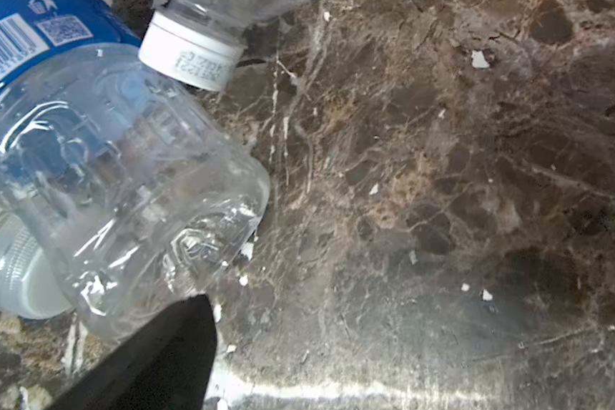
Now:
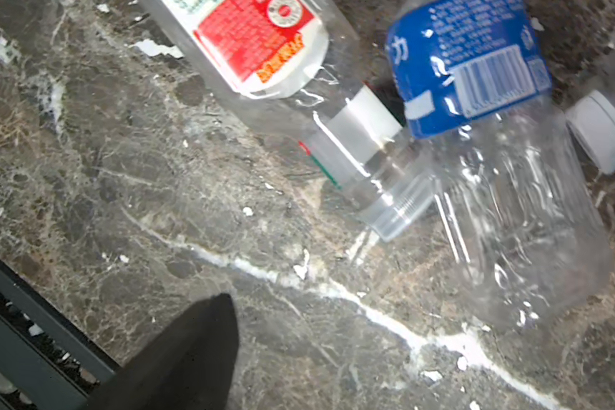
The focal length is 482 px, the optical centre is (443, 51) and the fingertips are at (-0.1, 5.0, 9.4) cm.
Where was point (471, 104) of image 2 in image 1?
out of view
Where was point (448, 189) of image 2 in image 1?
[10, 211]
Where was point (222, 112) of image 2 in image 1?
out of view
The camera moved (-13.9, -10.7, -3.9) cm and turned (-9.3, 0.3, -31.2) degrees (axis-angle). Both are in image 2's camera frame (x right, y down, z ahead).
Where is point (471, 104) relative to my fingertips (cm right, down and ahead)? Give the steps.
In image 1: out of view, so can't triangulate
Depth: about 18.1 cm
Right of the camera: about 1.1 cm
Down from the camera: about 1.8 cm
From the fingertips = (right, down, depth) - fingertips = (1.1, 1.8, 18.1) - (-0.1, 5.0, 9.4) = (1.2, -3.2, 8.7) cm
If I closed now, would that point be between the fingertips? no
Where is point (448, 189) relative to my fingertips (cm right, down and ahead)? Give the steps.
In image 1: (10, 211)
Lens distortion: small
With the camera's turn undone = (10, 211) rotated by (9.3, -0.3, 31.2) degrees = (6, -113)
Shift in x = 6 - 448 = -442 px
Pixels from centre = 6 - 443 = -437 px
Depth = (focal length * move right - pixels from centre * move ahead) / shift = (482 * (-13.9) - (-437) * (-3.9)) / (-442) = (-6699.8 - 1704.3) / (-442) = -8404.1 / (-442) = 19.0 cm
Right of the camera: about 0.2 cm
Down from the camera: about 5.1 cm
From the fingertips = (right, down, depth) - fingertips = (0.2, 5.1, 19.0) - (-0.1, 5.0, 9.4) = (0.3, 0.1, 9.6) cm
If I closed now, would that point be between the fingertips? no
